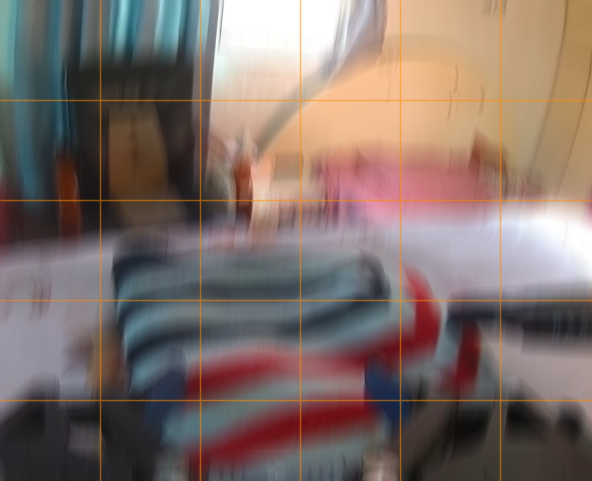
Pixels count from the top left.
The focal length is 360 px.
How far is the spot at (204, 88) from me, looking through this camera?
1.21 m.

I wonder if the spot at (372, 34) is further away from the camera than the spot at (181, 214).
Yes.

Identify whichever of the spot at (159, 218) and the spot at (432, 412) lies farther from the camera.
The spot at (159, 218).

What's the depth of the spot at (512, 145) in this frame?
2.13 m.

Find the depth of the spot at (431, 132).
1.81 m.

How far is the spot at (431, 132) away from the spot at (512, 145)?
0.84 m.

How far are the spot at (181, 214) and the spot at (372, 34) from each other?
1.14 m.

